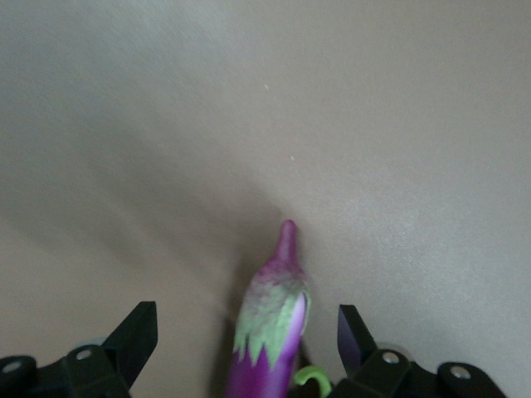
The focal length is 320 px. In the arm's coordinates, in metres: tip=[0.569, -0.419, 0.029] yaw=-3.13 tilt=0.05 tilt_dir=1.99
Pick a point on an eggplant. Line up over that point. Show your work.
Eggplant: pixel (270, 332)
Where the gripper would land: (248, 316)
Offset right in the picture ≈ 0.011 m
Offset up in the picture ≈ -0.007 m
Picture right, in the arm's axes = (cos(yaw), sin(yaw)) = (cos(-3.13), sin(-3.13)) = (-1.000, -0.012)
Picture up, in the arm's axes = (-sin(yaw), cos(yaw)) = (0.012, -1.000)
Move = offset right × picture right + offset up × picture up = 0.011 × (-1.000, -0.012) + (-0.007) × (0.012, -1.000) = (-0.011, 0.007) m
New position = tip + move = (0.569, -0.419) + (-0.011, 0.007) = (0.558, -0.412) m
Distance to move = √((-0.011)² + 0.007²) = 0.013 m
Already lined up (within 0.02 m)? 0.013 < 0.02, so yes
